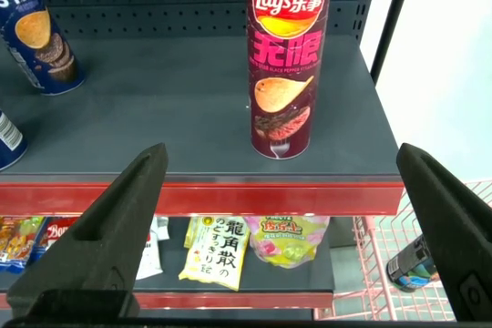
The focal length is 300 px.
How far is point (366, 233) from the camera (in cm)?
50.7
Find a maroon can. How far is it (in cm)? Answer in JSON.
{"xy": [286, 22], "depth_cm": 20.1}
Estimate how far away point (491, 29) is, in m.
2.375
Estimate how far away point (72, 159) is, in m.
0.324
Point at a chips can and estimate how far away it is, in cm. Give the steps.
Location: (25, 26)
Opposite edges: (11, 54), (54, 23)
Size in pixels = √((54 − 11)² + (54 − 23)²) = 53 px
Real size ≈ 6.1 cm
Depth = focal length × real size / size in pixels = 300 × 6.1 / 53 = 34.5 cm
